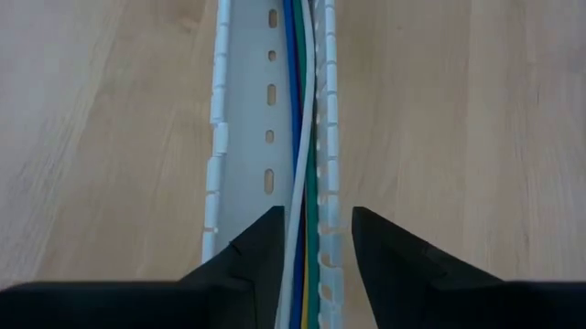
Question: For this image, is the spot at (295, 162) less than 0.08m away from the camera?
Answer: No

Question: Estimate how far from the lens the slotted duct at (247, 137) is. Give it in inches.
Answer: 6.2

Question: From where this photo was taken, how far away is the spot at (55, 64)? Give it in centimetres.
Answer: 15.5

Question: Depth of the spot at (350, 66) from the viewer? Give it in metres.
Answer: 0.181

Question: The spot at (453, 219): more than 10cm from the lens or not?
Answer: Yes

